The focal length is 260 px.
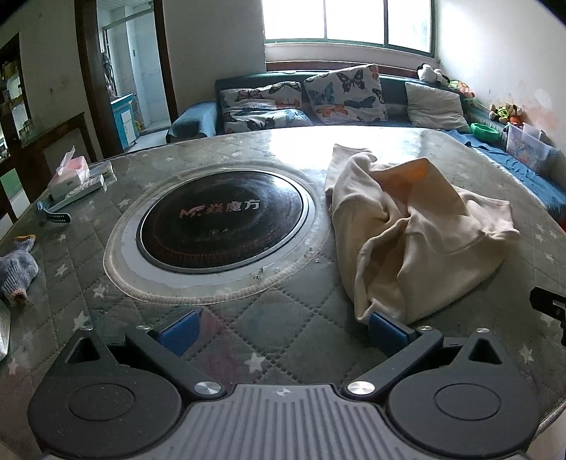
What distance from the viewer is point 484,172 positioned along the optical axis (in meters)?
0.422

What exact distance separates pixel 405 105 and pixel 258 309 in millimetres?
2332

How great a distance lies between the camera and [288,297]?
8.96 inches

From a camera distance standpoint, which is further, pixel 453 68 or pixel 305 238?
pixel 453 68

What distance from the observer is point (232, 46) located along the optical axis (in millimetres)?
1564

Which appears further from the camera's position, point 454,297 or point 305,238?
point 305,238

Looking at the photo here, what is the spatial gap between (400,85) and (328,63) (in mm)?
713

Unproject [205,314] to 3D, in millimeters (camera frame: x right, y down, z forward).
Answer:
(-68, 58, 217)

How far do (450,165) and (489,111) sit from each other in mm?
2141

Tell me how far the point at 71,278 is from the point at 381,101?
2.176 meters

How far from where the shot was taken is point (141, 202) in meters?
0.378

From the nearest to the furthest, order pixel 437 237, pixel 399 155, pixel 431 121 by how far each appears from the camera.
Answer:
1. pixel 437 237
2. pixel 399 155
3. pixel 431 121

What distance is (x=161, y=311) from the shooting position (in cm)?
21.9

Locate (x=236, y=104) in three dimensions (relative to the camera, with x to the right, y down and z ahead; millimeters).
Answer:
(-339, -1034, 1666)

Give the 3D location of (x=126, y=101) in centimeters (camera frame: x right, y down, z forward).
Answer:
(-197.5, -184.3, 246.8)

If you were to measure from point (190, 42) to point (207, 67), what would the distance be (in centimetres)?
26.8

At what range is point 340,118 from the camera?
5.695 ft

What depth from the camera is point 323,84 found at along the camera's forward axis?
1.678m

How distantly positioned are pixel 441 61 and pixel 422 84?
3.320 ft

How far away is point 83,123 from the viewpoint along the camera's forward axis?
165.9 centimetres

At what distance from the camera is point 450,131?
5.398 ft

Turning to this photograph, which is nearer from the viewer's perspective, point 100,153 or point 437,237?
point 437,237

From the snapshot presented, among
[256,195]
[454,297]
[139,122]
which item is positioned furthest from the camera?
[139,122]
